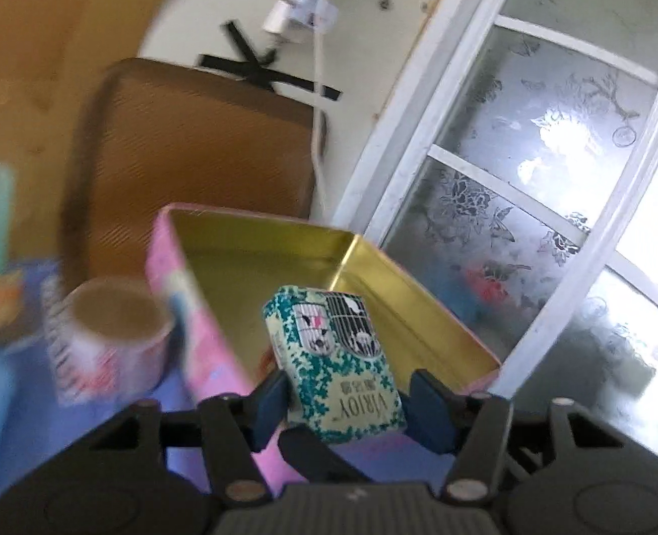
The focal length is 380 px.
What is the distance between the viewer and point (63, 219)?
0.359 m

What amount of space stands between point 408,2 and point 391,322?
0.521 m

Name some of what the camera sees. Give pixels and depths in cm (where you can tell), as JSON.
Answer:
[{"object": "blue-purple cloth", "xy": [53, 433], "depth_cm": 18.1}, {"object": "open pink tin", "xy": [195, 297], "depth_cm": 26.5}, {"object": "brown cushion", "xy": [185, 156], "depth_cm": 41.8}, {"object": "white-framed frosted window", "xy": [573, 196]}, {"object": "small teal-flowered tissue pack", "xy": [336, 363]}]

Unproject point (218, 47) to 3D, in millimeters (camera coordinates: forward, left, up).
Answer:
(391, 140, 273)

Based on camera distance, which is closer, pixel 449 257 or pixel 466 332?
pixel 466 332

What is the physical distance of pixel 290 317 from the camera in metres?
0.147

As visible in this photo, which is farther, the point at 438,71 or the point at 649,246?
the point at 438,71

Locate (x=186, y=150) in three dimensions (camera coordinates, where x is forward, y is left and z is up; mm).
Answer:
(415, 173, 142)

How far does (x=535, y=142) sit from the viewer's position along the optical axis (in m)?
0.473

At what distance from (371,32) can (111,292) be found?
513 millimetres

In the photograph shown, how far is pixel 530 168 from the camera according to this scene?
1.577ft

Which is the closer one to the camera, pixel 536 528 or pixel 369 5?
pixel 536 528

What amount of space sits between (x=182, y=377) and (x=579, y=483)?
28.6 centimetres

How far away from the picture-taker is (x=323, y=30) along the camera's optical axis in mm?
390

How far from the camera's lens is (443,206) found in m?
0.593

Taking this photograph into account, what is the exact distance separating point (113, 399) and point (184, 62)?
14.63 inches

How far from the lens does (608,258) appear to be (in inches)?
14.43

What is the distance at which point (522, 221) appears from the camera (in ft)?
1.614
